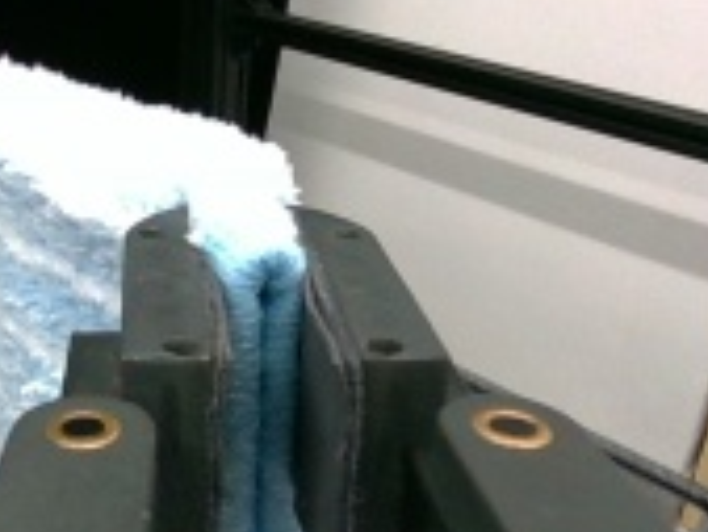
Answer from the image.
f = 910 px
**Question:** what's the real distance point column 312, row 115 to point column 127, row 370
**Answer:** Somewhere around 5.3 feet.

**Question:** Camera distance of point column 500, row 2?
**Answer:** Approximately 4.5 feet.

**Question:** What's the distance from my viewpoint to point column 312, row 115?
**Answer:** It's roughly 5.4 feet from the lens.

